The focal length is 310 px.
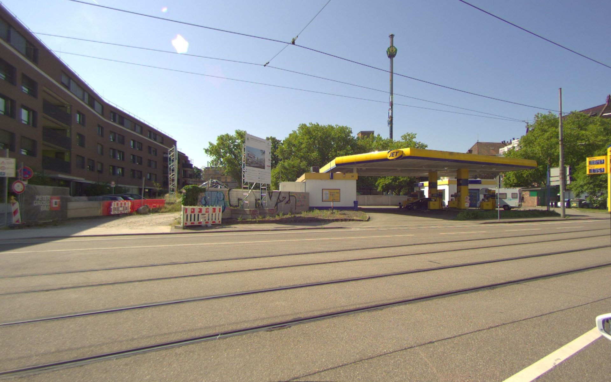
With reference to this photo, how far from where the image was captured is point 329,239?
11.0 meters

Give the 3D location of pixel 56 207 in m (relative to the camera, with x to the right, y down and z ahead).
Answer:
(-14.31, 0.77, 17.82)

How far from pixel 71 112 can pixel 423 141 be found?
67.5 m

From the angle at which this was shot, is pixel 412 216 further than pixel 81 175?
No

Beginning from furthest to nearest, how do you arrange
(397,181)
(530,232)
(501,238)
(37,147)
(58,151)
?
(397,181), (58,151), (37,147), (530,232), (501,238)

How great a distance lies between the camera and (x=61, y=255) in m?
7.90

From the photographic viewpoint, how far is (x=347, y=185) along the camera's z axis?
103 ft

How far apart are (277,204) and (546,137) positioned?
2371 inches

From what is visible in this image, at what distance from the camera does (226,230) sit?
14.9 metres

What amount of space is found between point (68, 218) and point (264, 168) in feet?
39.5

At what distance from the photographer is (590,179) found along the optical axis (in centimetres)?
4278

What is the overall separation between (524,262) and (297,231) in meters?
8.86

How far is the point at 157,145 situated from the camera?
76.2 metres

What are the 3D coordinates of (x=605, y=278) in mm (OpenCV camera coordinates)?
(5459, 1490, 5742)

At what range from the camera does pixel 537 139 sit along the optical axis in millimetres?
60665

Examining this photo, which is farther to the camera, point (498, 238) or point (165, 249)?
point (498, 238)

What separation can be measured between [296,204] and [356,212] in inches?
238

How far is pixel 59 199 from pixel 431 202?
33173mm

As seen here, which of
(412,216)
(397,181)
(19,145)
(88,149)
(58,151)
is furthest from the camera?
(397,181)

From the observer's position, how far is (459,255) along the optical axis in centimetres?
810

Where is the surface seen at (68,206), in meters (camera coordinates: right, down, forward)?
(-14.52, 0.76, 19.05)

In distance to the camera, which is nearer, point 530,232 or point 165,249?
point 165,249

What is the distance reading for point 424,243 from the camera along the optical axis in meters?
10.2
